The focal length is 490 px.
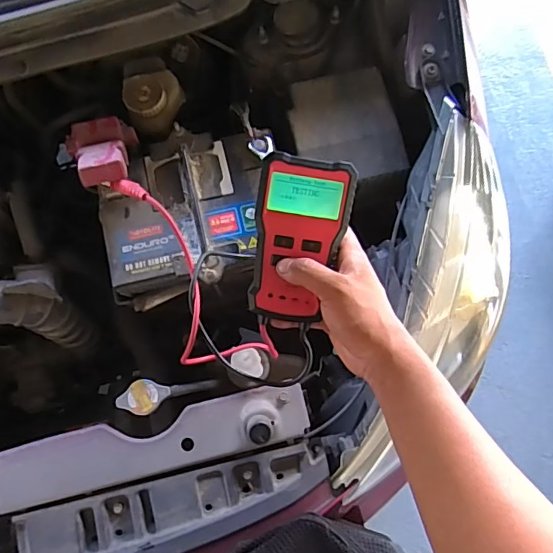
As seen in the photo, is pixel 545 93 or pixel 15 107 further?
pixel 545 93

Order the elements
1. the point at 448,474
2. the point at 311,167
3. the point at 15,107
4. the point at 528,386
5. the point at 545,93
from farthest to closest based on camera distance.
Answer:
1. the point at 545,93
2. the point at 528,386
3. the point at 15,107
4. the point at 311,167
5. the point at 448,474

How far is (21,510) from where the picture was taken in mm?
592

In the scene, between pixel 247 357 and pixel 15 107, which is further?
pixel 15 107

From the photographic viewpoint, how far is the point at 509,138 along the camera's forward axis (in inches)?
57.91

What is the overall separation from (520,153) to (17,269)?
4.587 feet

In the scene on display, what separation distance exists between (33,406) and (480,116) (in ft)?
2.426

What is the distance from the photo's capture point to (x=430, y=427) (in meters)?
0.363

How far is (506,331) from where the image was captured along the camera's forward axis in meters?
1.363

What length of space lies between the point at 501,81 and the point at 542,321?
0.745 m

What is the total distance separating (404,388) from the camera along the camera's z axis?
381 millimetres

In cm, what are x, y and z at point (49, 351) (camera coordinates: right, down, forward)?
(-34.8, 11.5, 75.5)

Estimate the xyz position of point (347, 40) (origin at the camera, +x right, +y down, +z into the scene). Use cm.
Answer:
(9.9, -33.0, 68.7)

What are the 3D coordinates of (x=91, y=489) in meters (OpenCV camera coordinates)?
(-0.223, 0.257, 0.592)

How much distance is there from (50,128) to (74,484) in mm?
455

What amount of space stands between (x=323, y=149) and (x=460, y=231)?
19.3 centimetres

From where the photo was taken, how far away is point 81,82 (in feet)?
2.401

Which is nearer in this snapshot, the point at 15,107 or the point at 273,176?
the point at 273,176

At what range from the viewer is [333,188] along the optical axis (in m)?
0.424

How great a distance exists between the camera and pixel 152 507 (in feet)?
1.938

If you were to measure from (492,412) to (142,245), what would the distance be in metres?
1.126

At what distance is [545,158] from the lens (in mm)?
1466

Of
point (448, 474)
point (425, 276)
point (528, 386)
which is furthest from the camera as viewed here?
point (528, 386)
